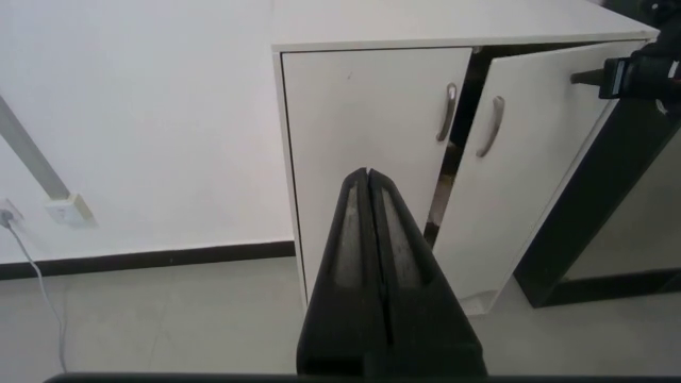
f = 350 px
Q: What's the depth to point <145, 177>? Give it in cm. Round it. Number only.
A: 77
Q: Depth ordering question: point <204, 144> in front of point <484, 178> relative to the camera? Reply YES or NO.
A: NO
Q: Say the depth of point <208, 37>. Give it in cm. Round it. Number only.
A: 59
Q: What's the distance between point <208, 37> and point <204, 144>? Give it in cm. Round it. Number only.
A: 22
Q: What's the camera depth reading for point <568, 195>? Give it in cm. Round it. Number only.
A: 76
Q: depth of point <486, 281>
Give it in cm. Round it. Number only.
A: 78
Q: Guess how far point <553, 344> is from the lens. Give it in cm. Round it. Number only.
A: 86
